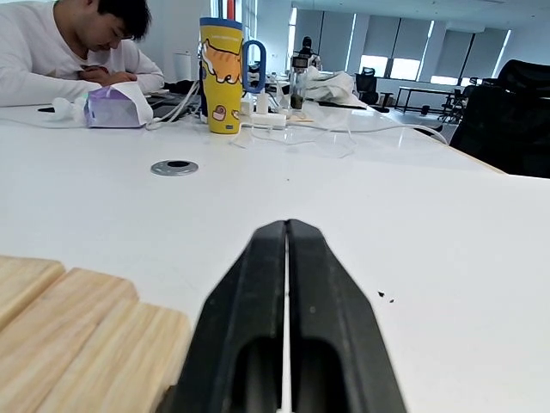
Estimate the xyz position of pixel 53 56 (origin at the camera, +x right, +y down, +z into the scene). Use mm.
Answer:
(-733, -529, 836)

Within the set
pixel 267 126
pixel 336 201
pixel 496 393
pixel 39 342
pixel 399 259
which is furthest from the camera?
pixel 267 126

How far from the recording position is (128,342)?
0.102 meters

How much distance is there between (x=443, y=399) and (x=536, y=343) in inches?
3.19

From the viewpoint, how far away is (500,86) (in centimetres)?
129.3

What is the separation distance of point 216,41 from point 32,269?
0.514 metres

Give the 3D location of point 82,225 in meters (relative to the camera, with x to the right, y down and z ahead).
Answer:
(-0.161, 0.005, 0.215)

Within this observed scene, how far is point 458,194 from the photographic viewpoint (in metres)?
0.351

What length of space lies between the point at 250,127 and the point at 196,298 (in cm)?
59.0

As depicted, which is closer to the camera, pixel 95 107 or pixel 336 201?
pixel 336 201

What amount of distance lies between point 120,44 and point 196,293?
132.0 cm

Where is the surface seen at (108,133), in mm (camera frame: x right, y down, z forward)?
(-329, -165, 504)

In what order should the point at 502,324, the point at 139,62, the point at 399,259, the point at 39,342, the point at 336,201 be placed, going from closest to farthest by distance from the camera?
the point at 39,342 < the point at 502,324 < the point at 399,259 < the point at 336,201 < the point at 139,62

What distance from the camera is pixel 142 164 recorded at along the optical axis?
1.183 feet

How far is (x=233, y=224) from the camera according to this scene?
0.770 feet

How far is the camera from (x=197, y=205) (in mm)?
264

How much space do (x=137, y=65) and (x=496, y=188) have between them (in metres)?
1.360

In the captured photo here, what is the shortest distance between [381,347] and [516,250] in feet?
0.868

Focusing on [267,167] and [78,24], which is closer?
[267,167]

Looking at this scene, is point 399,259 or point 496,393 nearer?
point 496,393

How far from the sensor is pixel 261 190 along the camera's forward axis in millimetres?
309

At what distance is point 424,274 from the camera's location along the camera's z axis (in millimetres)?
196

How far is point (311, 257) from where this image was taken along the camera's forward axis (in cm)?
7.1
